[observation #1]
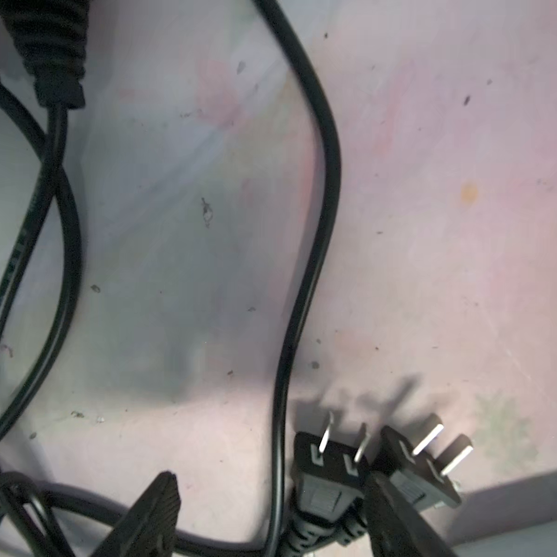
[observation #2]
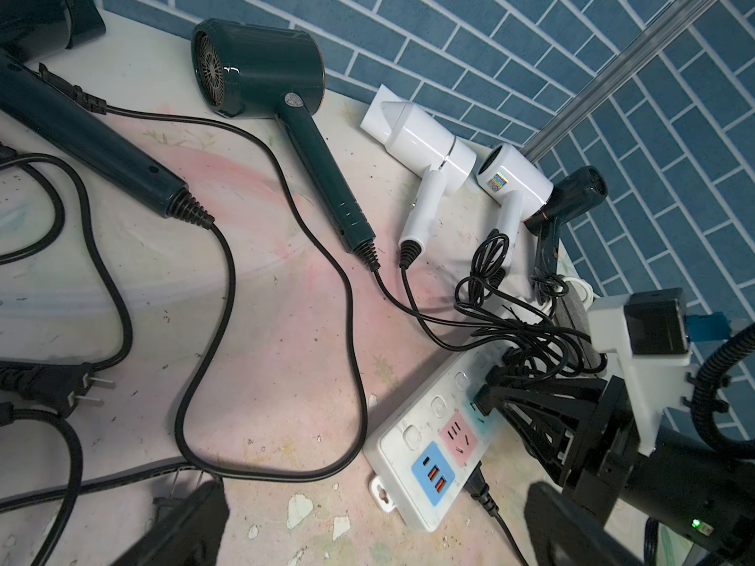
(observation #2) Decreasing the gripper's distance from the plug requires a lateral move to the left.
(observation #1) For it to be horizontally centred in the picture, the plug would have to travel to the left.
